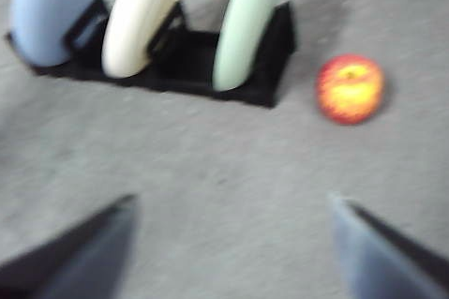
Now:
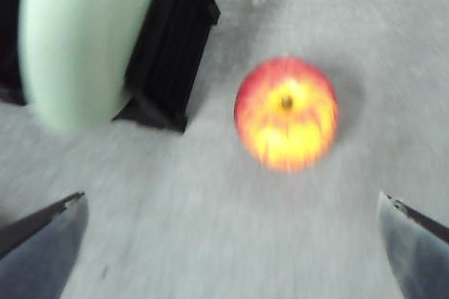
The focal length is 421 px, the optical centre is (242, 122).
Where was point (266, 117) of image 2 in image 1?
[336, 83]
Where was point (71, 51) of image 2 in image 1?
[251, 19]
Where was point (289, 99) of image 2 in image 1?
[353, 73]
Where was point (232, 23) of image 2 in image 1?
[306, 52]
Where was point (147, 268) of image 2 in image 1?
[251, 180]
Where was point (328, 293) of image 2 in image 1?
[374, 192]
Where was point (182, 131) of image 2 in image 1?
[274, 106]
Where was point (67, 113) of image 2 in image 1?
[232, 61]
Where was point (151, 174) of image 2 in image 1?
[253, 130]
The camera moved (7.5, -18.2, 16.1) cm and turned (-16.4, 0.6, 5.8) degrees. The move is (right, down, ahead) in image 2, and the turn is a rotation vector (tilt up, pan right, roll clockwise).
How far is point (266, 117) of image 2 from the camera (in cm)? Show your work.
Same point in image 1: (336, 83)
Lens distortion: small
Corrected for the turn = (336, 83) rotated by (16.4, -0.6, -5.8) degrees = (327, -55)
Shift in y = -55 - 117 = -172 px
Pixels from centre = -55 - 122 = -177 px
Depth = (focal length · move down - pixels from centre · move ahead) / shift = (421 · (-18.2) - (-177) · 16.1) / (-172) = (-7662.2 - (-2849.7)) / (-172) = -4812.5 / (-172) = 28.0 cm
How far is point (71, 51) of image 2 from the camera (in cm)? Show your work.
Same point in image 1: (251, 19)
Lens distortion: small
Corrected for the turn = (251, 19) rotated by (16.4, -0.6, -5.8) degrees = (229, -123)
Shift in y = -123 - 51 = -174 px
Pixels from centre = -123 - 122 = -245 px
Depth = (focal length · move down - pixels from centre · move ahead) / shift = (421 · (-18.2) - (-245) · 16.1) / (-174) = (-7662.2 - (-3944.5)) / (-174) = -3717.7 / (-174) = 21.4 cm
